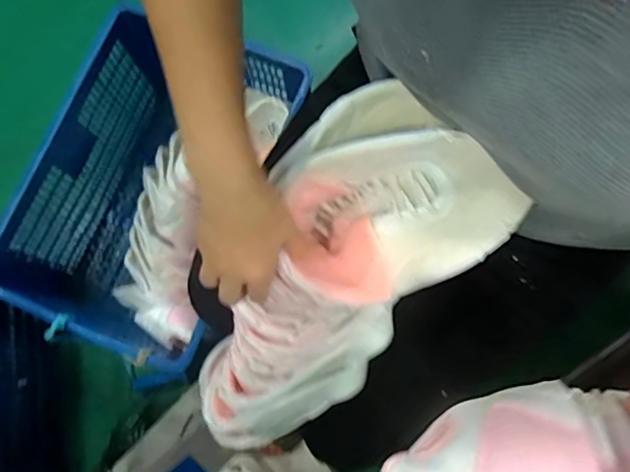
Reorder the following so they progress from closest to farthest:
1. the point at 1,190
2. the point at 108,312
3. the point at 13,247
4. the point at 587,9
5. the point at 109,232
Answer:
the point at 587,9, the point at 13,247, the point at 108,312, the point at 109,232, the point at 1,190

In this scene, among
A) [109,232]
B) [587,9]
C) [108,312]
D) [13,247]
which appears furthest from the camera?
[109,232]

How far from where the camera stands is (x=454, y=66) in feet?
0.832

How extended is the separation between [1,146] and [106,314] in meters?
0.887

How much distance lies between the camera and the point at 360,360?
507mm

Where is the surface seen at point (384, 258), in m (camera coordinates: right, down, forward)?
(0.064, 0.021, 0.459)

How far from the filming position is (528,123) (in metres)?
0.256

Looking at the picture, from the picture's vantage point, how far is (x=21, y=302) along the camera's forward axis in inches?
34.07

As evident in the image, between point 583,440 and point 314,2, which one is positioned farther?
point 314,2

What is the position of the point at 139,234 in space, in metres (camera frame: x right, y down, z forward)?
(-0.373, -0.004, 1.072)

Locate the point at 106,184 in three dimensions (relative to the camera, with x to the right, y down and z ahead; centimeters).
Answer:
(-46.3, -11.4, 111.4)

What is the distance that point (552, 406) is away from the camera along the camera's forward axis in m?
0.243

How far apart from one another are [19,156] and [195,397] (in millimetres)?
1136

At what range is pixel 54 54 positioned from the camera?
152.7 centimetres

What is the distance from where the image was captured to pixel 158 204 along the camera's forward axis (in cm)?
105.1

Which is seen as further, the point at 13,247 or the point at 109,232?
the point at 109,232

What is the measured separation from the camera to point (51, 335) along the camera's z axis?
0.814 m

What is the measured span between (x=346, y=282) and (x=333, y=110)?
0.505 feet

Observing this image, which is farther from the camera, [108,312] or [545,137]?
[108,312]

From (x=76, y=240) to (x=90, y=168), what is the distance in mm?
163

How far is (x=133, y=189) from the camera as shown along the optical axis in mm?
1177

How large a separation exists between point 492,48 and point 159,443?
40.28 inches

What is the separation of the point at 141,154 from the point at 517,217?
3.210ft
